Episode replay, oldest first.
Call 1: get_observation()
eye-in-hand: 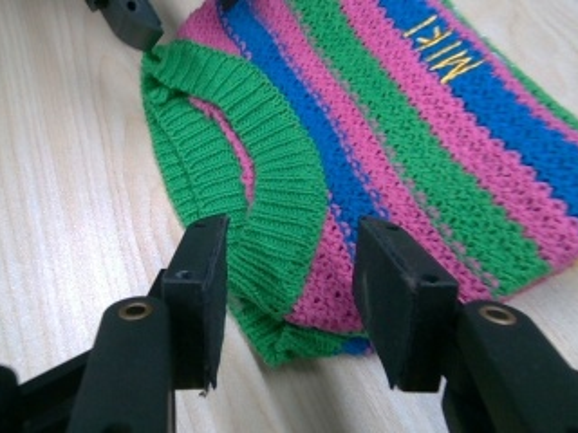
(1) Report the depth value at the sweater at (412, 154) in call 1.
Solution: Around 137 mm
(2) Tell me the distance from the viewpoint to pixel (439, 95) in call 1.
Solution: Around 144 mm
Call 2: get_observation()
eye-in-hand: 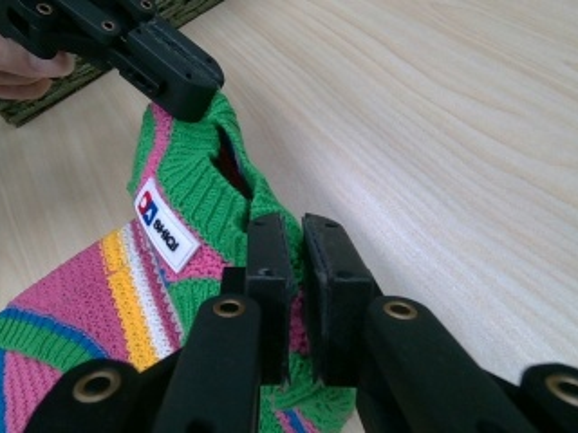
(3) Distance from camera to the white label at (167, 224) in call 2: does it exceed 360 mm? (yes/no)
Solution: No
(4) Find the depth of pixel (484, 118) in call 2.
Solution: Around 232 mm
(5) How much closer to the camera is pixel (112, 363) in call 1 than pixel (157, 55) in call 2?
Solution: 98 mm
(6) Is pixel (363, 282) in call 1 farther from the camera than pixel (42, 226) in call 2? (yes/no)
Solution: No
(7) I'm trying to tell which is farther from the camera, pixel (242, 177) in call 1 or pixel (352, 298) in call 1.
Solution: Pixel (242, 177) in call 1
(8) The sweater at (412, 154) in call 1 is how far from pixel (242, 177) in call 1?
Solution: Around 59 mm
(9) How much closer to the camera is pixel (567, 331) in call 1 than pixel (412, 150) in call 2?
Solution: 102 mm
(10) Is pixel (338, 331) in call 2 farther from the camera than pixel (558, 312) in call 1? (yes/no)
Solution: No
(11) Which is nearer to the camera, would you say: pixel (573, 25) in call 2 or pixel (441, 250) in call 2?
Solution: Pixel (441, 250) in call 2
